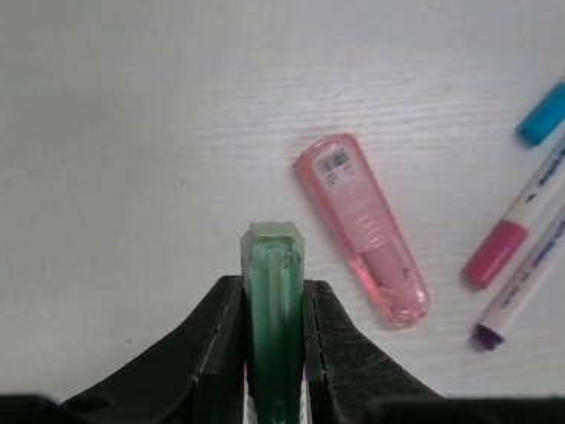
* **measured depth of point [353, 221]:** 9 inches
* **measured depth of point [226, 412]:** 4 inches
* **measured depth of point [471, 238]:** 10 inches
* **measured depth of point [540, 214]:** 10 inches
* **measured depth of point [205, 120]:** 10 inches
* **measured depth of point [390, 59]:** 10 inches
